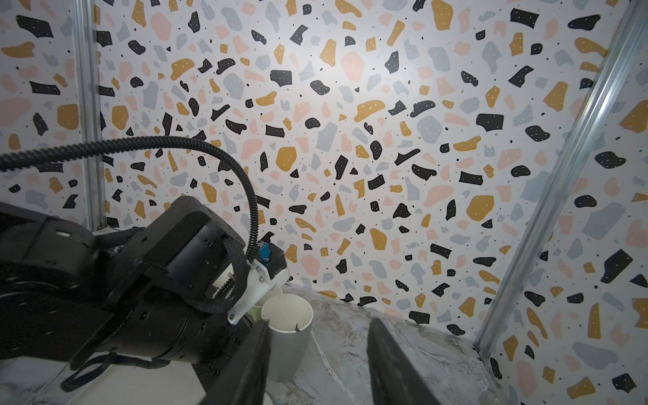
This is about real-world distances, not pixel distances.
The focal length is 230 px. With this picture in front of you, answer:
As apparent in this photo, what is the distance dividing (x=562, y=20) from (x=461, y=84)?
205 millimetres

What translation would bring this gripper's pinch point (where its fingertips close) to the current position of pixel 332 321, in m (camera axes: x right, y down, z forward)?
(0.036, 0.230, 0.468)

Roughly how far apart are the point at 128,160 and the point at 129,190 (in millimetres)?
88

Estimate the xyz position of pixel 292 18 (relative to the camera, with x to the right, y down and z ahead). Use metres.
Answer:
(-0.064, -0.407, 0.544)

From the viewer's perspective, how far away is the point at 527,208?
1.779ft

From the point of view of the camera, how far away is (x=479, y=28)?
490 mm

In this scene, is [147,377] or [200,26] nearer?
[147,377]

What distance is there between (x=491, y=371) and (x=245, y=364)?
77.3cm

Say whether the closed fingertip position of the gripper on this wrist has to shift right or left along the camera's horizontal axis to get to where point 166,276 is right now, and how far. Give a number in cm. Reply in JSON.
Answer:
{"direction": "left", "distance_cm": 12.1}

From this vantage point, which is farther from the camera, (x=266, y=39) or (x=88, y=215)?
(x=88, y=215)

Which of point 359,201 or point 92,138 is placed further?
point 92,138

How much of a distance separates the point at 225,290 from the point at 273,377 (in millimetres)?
243

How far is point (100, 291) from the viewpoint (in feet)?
0.52

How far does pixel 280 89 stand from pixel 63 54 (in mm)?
562

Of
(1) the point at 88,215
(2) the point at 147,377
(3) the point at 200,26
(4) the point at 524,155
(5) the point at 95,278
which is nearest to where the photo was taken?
(5) the point at 95,278

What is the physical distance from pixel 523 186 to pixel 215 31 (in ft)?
2.72

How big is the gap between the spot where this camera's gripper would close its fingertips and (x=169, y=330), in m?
0.17

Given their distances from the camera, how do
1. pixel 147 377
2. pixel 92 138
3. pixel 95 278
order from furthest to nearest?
pixel 92 138, pixel 147 377, pixel 95 278

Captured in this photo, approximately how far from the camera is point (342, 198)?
0.61m

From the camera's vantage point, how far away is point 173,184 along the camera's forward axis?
684 millimetres

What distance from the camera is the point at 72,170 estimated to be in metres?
0.66

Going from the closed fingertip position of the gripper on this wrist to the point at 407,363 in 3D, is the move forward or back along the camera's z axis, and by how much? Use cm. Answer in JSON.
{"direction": "back", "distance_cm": 2.6}

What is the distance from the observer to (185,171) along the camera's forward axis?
0.67 meters

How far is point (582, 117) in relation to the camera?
18.91 inches

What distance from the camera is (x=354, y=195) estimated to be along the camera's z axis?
1.990ft

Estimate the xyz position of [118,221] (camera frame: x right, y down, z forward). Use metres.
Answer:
(-0.656, 0.065, 0.745)

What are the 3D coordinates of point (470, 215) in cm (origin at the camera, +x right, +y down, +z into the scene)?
(38.0, 3.6, 56.8)
